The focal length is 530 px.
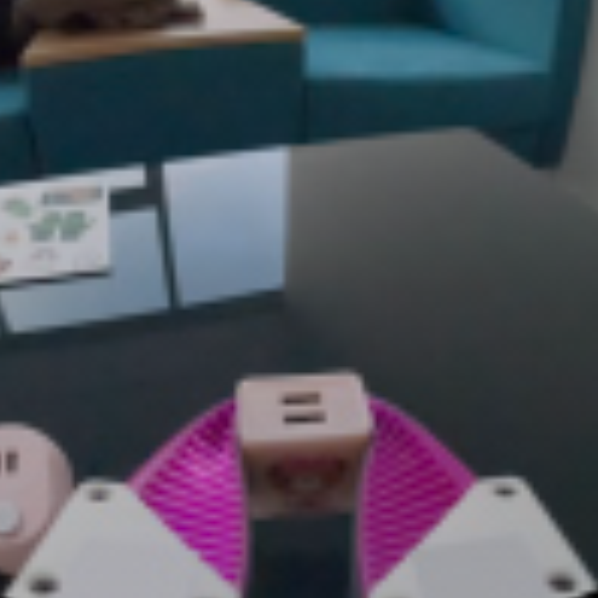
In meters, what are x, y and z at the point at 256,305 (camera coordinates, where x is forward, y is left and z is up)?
(0.345, 0.027, -0.004)

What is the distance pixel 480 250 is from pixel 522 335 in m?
0.098

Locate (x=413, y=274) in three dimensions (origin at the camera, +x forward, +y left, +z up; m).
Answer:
(0.376, -0.083, 0.016)

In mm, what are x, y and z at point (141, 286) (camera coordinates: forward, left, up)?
(355, 108, 6)

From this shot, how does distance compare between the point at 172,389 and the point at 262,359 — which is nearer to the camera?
the point at 172,389

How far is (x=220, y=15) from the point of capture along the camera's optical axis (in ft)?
2.784

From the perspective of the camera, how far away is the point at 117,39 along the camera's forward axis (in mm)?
710

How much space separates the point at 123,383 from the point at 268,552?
0.421ft

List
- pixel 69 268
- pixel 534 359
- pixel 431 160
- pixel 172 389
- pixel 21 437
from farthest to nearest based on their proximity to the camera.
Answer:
pixel 431 160 > pixel 69 268 > pixel 534 359 > pixel 172 389 > pixel 21 437

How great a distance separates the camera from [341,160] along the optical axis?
0.524 metres

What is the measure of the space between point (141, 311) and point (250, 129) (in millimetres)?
563

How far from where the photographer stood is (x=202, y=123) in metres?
0.788

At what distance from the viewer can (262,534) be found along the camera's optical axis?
222mm

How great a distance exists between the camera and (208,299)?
349 mm

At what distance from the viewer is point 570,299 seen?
352 mm

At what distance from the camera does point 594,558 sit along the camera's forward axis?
0.650 ft

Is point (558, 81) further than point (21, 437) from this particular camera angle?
Yes

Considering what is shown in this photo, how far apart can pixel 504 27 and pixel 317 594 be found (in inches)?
49.06

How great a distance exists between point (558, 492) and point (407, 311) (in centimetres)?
15.9

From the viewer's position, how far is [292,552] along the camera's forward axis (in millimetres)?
215

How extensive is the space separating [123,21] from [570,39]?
92.0 centimetres

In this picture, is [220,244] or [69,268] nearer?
[69,268]

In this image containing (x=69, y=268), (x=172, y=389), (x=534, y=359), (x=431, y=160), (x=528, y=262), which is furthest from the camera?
(x=431, y=160)
